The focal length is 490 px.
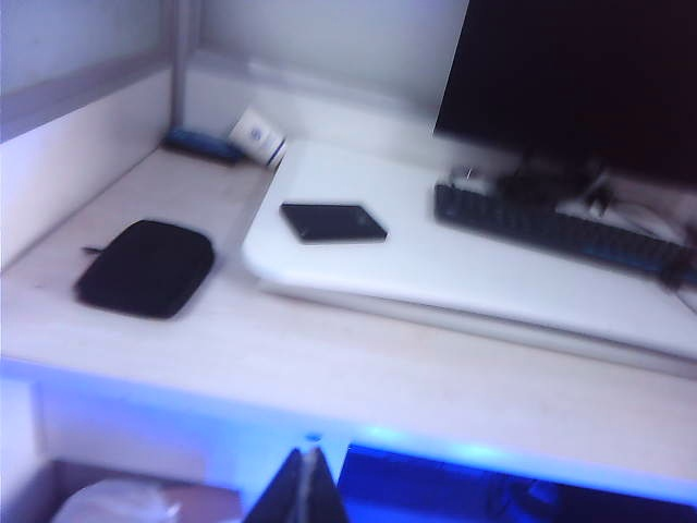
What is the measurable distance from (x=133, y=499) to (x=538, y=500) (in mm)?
1107

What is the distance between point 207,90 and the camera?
0.894m

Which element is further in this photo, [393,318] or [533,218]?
[533,218]

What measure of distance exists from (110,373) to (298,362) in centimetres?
16.5

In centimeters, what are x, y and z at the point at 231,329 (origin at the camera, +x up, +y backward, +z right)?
(-6.8, -50.5, -12.9)

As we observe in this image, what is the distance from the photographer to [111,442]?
65.4 cm

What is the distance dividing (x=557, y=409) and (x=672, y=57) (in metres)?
0.573

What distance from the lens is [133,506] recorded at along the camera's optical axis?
645 mm

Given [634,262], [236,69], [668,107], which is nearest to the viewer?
[634,262]

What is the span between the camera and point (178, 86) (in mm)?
887

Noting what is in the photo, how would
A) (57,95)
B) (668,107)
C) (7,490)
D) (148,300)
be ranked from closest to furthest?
(148,300) → (57,95) → (7,490) → (668,107)

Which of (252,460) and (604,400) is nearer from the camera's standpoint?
(604,400)

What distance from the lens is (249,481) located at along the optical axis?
0.683 metres

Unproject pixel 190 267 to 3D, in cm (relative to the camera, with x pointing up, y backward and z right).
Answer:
(-0.5, -53.6, -18.1)

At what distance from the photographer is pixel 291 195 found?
68.2 cm

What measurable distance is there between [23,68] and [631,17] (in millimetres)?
779

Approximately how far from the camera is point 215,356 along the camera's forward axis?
1.537 ft

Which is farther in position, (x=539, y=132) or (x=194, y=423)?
(x=539, y=132)

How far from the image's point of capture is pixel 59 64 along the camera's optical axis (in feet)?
1.820

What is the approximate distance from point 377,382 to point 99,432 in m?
0.400

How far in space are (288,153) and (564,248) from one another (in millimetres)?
457

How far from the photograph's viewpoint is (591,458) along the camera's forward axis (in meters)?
0.472

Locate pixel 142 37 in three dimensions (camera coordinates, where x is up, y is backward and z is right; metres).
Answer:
(0.341, -0.752, -0.326)
